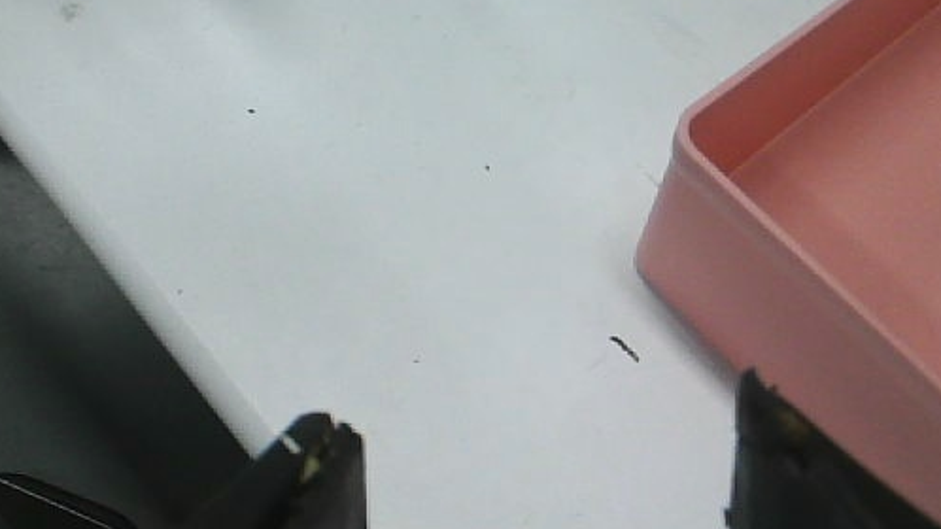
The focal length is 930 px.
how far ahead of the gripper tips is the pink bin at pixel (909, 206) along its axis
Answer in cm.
31.9 centimeters along the approach axis.
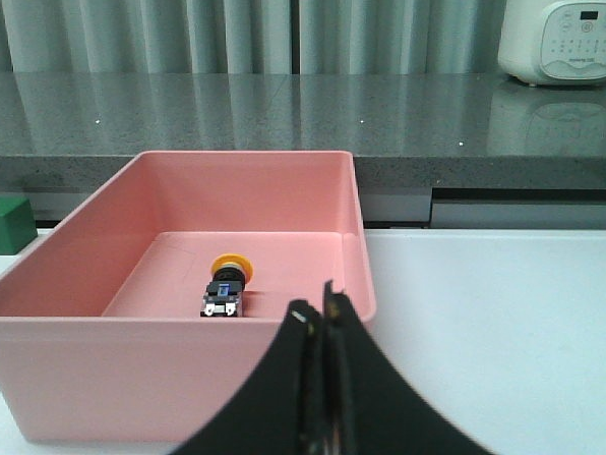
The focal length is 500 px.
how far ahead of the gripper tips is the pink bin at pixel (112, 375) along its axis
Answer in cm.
14.3 centimeters along the approach axis.
